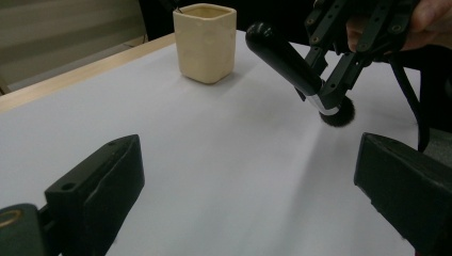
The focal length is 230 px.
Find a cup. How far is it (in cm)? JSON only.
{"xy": [205, 42], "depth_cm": 34.6}
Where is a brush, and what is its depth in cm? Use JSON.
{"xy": [283, 58], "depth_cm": 12.9}
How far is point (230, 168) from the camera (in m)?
0.261
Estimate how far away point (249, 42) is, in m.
0.117
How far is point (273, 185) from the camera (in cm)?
24.5
